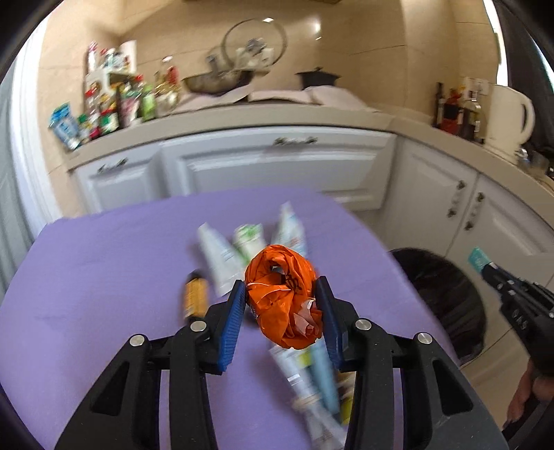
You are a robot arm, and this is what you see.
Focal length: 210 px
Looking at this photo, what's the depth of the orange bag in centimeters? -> 9.6
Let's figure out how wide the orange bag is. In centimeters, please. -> 3.2
